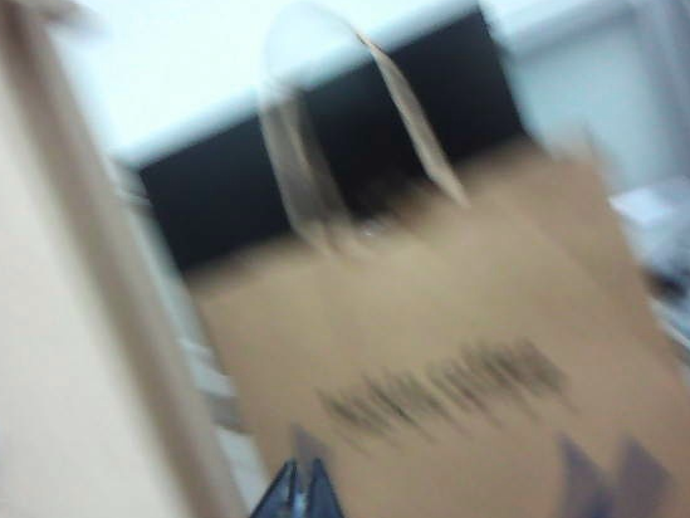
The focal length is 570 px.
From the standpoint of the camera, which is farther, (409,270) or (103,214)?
(103,214)

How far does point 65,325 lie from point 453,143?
49.5 centimetres

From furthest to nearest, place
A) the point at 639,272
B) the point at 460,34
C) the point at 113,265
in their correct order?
the point at 460,34 → the point at 113,265 → the point at 639,272

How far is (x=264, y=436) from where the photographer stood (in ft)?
0.975

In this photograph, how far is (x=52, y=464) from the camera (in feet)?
1.058

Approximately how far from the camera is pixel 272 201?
78.0cm

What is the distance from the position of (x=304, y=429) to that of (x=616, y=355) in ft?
0.495

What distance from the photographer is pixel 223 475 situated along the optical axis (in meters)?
0.351

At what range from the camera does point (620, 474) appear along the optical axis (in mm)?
253

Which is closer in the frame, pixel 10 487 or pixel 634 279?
pixel 634 279

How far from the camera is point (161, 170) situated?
0.822 m

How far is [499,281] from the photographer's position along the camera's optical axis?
25.5 centimetres

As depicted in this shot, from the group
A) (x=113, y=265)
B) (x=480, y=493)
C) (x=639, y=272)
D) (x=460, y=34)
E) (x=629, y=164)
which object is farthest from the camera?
(x=629, y=164)

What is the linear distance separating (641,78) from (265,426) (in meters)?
0.703

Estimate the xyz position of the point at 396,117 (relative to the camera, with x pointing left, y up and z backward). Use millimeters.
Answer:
(-63, 173, -694)

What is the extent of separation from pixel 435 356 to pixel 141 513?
0.182 m

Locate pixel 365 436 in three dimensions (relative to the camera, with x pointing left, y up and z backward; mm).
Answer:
(-10, -87, -283)

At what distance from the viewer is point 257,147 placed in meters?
0.768

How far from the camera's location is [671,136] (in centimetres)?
74.7

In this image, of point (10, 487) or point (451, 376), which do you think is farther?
point (10, 487)

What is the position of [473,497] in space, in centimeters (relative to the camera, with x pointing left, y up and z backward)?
(-6.1, -11.2, -27.3)

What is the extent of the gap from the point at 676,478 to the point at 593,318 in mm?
78

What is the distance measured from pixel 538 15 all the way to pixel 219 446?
704mm
